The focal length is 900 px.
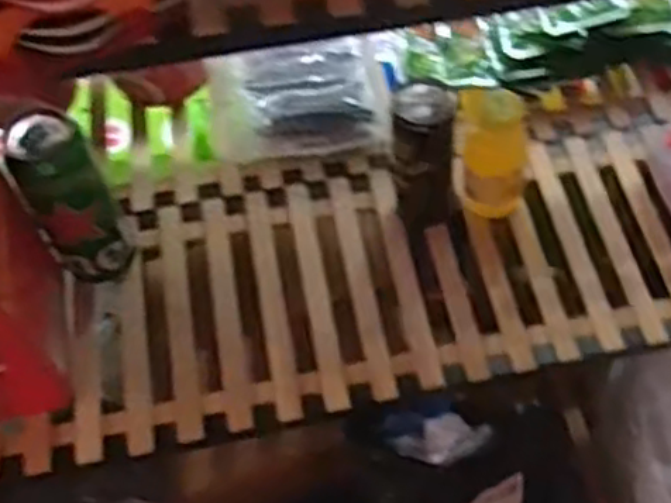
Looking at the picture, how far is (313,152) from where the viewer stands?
0.896m

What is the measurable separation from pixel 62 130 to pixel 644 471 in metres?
0.602

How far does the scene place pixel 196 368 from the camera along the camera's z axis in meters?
0.776

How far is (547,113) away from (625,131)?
0.082 m

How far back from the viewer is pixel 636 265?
0.792 meters

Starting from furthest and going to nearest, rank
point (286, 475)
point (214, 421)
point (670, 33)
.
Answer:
point (670, 33) → point (286, 475) → point (214, 421)

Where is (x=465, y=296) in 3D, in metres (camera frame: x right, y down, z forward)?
(0.117, 0.040, 0.793)

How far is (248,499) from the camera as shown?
2.676 feet

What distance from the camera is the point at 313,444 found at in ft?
2.687

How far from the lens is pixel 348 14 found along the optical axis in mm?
555

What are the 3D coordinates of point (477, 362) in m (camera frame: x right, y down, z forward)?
(0.122, 0.095, 0.754)

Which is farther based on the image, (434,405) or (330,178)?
(330,178)

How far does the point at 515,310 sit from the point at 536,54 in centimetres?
27.7

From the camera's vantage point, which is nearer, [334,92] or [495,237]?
[495,237]

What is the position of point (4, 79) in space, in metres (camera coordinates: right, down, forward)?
(-0.181, -0.094, 0.532)

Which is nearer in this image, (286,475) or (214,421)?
(214,421)

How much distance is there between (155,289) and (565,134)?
0.425m

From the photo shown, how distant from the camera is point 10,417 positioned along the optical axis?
0.746 metres

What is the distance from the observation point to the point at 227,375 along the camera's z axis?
2.524 feet

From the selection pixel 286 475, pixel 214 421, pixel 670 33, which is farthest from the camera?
pixel 670 33

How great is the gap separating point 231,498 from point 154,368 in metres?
0.140

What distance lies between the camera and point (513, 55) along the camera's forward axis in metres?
0.904

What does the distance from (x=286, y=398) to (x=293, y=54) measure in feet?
1.199
